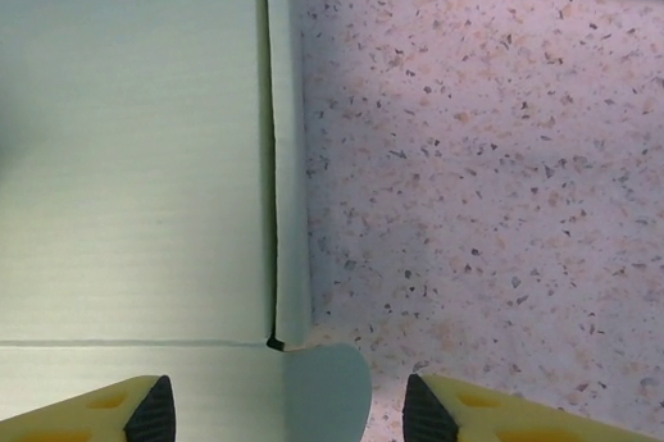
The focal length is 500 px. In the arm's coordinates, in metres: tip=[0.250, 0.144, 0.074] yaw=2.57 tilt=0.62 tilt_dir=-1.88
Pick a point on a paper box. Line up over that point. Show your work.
Paper box: at (104, 126)
Where the gripper would land: (314, 368)
Offset right in the image ≈ -0.058 m
Offset up in the image ≈ 0.066 m
Image right, in the arm's axes = (cos(yaw), sin(yaw)) = (cos(2.57), sin(2.57)) = (-0.841, 0.541)
Image up, in the arm's axes = (-sin(yaw), cos(yaw)) = (-0.541, -0.841)
Move = offset right × image right + offset up × image up = -0.058 × (-0.841, 0.541) + 0.066 × (-0.541, -0.841) = (0.013, -0.087) m
Goal = tip + move = (0.250, 0.144) + (0.013, -0.087) = (0.263, 0.057) m
Length of the move = √(0.013² + (-0.087)²) = 0.088 m
Lined up before the move (within 0.02 m)? 0.088 ≥ 0.02, so no
